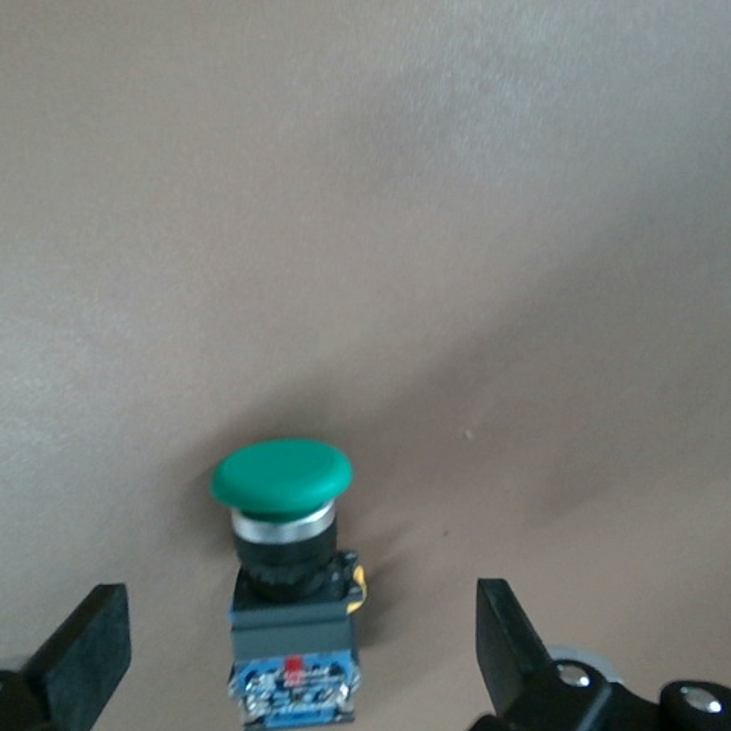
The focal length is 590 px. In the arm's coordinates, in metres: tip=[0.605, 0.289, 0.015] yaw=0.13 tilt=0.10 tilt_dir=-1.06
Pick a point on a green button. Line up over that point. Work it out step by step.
Green button: at (284, 518)
Where the gripper would land: (306, 594)
Offset right in the picture: about -0.005 m
Offset up in the picture: about 0.024 m
Picture right, in the arm's axes = (cos(yaw), sin(yaw)) = (cos(0.13), sin(0.13)) = (0.992, 0.130)
Picture up, in the arm's axes = (-sin(yaw), cos(yaw)) = (-0.130, 0.992)
Move = offset right * picture right + offset up * picture up = -0.005 * (0.992, 0.130) + 0.024 * (-0.130, 0.992) = (-0.008, 0.023) m
New position = tip + move = (0.605, 0.289) + (-0.008, 0.023) = (0.597, 0.312) m
Distance to move = sqrt((-0.008)^2 + 0.023^2) = 0.024 m
Lined up before the move (within 0.02 m)? 0.024 >= 0.02, so no
